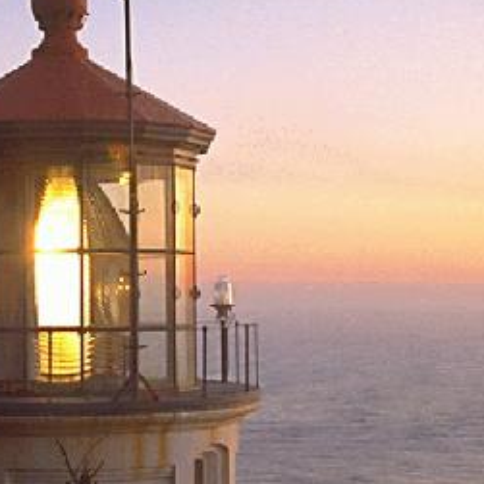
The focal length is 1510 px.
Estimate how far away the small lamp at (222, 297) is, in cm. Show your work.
Edge pixels: (226, 276), (220, 320)
True size ≈ 30.9 cm
Size in the image = sqrt((226 - 220)^2 + (320 - 276)^2) = 44 px
Distance from the camera = focal length * true size / size in the image = 1510 * 30.9 / 44 = 1060.4 cm
